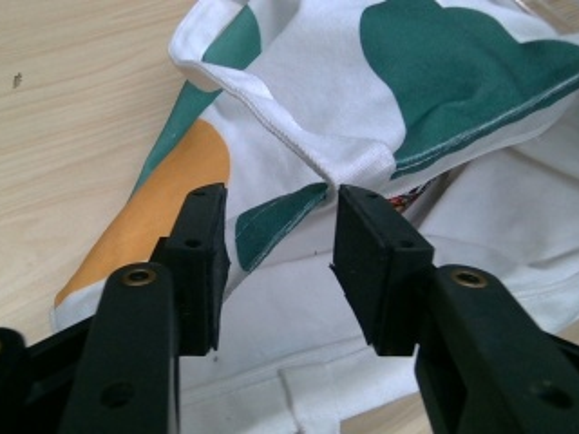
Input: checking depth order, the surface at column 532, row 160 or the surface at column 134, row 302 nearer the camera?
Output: the surface at column 134, row 302
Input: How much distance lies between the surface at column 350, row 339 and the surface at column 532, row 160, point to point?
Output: around 0.161 m
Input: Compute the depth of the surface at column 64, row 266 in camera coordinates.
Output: around 0.223 m
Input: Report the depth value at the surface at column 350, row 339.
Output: around 0.202 m
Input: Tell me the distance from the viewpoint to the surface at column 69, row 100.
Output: around 0.280 m
